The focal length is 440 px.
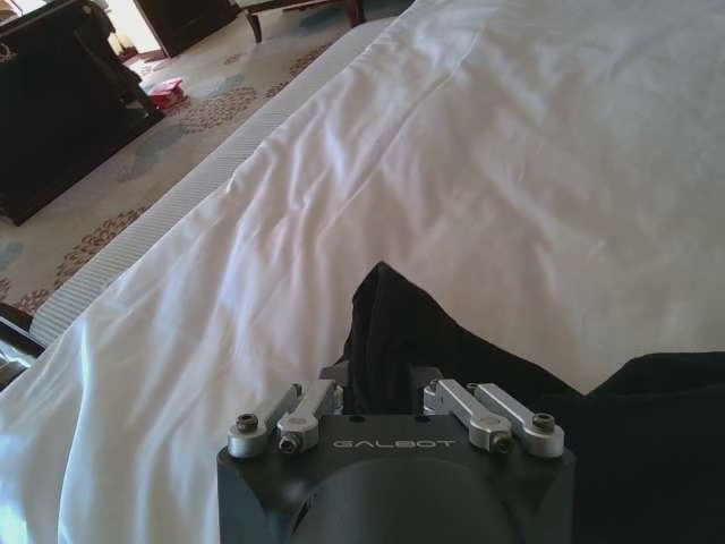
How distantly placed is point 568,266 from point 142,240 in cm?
89.6

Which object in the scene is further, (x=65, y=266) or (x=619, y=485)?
(x=65, y=266)

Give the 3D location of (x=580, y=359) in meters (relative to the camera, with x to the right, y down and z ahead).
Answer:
(0.158, 0.060, 0.310)

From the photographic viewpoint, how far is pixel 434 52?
2.445ft

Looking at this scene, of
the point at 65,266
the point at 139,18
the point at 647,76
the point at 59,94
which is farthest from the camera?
the point at 139,18

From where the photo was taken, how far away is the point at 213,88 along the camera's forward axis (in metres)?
3.140

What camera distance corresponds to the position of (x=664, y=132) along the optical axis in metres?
0.432

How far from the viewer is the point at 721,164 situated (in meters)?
0.386

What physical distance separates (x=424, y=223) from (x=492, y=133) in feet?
0.536

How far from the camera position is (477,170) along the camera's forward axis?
48.3 cm

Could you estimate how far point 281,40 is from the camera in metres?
3.441

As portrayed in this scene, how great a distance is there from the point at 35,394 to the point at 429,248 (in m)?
0.442

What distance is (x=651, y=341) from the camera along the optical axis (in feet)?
0.987

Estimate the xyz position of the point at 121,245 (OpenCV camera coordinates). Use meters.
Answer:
(-0.524, -0.067, 0.985)

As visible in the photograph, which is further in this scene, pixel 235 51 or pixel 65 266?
pixel 235 51

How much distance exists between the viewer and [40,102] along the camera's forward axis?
102.26 inches

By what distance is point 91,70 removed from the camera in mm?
2806

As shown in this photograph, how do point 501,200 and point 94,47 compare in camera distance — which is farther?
point 94,47

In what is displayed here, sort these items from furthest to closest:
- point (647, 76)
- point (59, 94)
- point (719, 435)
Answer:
point (59, 94) > point (647, 76) > point (719, 435)

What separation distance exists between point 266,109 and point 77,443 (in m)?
1.113

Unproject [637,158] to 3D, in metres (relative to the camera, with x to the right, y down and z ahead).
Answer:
(0.270, -0.113, 0.421)

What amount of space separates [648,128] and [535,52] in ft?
0.812

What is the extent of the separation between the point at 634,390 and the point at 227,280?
391 millimetres
